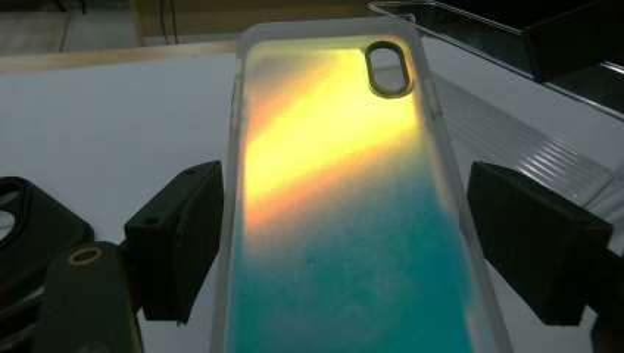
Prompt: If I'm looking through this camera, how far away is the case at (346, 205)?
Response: I'd estimate 8 centimetres.

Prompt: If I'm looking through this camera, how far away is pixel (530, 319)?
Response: I'd estimate 16 centimetres.

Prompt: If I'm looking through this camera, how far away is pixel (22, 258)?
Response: I'd estimate 15 centimetres.

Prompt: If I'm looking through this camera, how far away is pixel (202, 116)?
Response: I'd estimate 27 centimetres.

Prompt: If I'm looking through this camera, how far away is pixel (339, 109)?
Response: I'd estimate 10 centimetres.

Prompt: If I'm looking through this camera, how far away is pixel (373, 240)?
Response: I'd estimate 8 centimetres.

